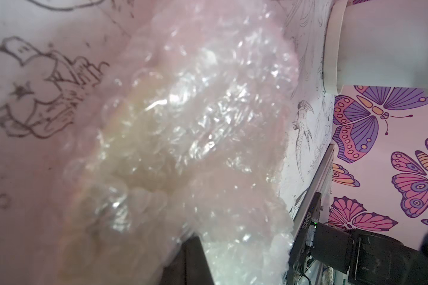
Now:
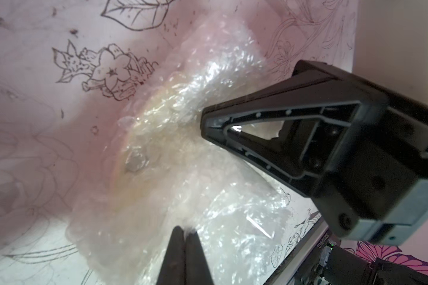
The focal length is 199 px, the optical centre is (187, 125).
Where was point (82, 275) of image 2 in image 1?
out of view
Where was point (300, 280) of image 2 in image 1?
[292, 266]
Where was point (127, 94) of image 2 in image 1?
[60, 124]
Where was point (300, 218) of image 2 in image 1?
[289, 206]
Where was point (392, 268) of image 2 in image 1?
[370, 235]
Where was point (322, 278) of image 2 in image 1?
[310, 257]
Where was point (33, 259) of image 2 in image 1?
out of view
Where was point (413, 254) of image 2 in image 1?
[376, 211]
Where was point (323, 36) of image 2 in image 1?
[300, 13]
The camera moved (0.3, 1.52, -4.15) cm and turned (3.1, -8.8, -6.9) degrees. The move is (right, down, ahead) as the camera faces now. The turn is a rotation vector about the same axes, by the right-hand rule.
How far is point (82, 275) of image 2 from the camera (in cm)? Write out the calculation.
Same point in image 1: out of view, so can't triangulate
Estimated depth ≈ 11.3 cm
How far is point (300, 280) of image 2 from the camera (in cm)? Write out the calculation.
Same point in image 1: (292, 266)
Lens distortion: small, but non-square pixels can throw off triangulation
Estimated depth ≈ 31.4 cm
